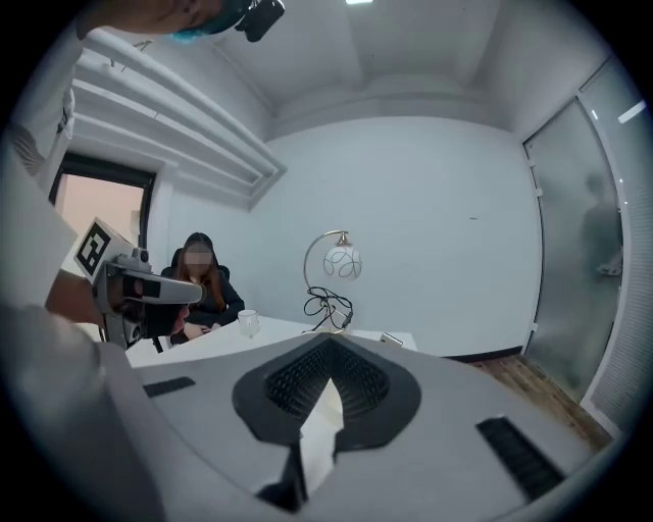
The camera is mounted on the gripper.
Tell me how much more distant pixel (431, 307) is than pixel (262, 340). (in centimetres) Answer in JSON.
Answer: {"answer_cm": 65.2}
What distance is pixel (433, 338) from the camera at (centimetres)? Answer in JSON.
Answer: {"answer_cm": 116.8}
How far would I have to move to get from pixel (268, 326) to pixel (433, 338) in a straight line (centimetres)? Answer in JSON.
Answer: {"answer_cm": 139.4}
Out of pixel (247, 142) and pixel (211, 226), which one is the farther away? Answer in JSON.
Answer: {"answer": "pixel (211, 226)"}
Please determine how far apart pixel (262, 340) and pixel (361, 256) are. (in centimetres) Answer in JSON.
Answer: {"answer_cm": 103.6}
